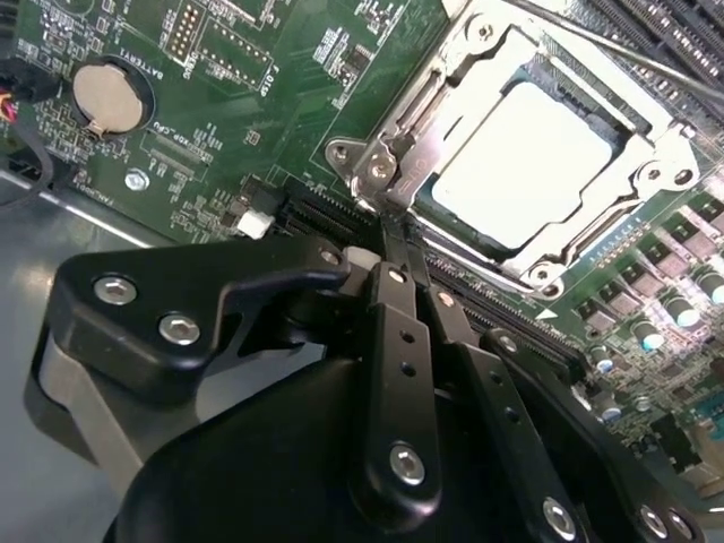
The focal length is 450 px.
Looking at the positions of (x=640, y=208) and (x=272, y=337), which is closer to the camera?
(x=272, y=337)

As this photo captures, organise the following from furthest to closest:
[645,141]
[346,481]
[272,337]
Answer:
[645,141]
[272,337]
[346,481]

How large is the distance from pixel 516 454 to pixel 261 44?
0.394ft

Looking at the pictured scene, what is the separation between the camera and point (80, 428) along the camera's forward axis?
70 millimetres

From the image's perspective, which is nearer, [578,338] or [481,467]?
[481,467]

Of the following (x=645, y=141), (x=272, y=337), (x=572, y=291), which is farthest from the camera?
(x=572, y=291)

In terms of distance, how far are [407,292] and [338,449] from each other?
53 mm

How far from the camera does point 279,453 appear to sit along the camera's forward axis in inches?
2.51

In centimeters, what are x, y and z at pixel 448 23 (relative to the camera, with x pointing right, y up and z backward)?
(2.4, 6.7, -12.0)

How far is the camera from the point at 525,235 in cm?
14.9

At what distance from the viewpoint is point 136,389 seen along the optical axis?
6.8 cm

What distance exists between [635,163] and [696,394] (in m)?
0.13

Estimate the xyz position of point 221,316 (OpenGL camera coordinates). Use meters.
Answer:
(-0.024, -0.008, -0.078)

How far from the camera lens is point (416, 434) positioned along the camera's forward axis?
68mm

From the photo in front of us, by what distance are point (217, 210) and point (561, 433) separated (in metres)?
0.12

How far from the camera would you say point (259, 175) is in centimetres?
14.8

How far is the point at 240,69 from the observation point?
0.13 m

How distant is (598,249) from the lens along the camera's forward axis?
0.16 meters

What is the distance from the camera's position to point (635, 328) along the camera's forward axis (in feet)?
0.58

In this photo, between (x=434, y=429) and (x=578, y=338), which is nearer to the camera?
(x=434, y=429)

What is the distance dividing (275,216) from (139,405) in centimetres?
8.6

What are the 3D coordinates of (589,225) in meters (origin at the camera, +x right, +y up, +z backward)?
(0.076, 0.015, -0.148)

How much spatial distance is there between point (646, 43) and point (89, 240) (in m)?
0.18
